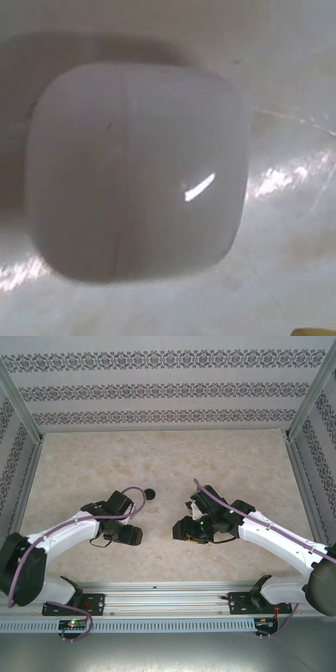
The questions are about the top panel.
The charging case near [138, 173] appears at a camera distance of 4.2 inches.
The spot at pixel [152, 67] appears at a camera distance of 4.4 inches.
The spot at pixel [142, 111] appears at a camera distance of 4.2 inches.
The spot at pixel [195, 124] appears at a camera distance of 4.4 inches.
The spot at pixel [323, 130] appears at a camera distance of 5.7 inches.
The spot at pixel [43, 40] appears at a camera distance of 4.6 inches.
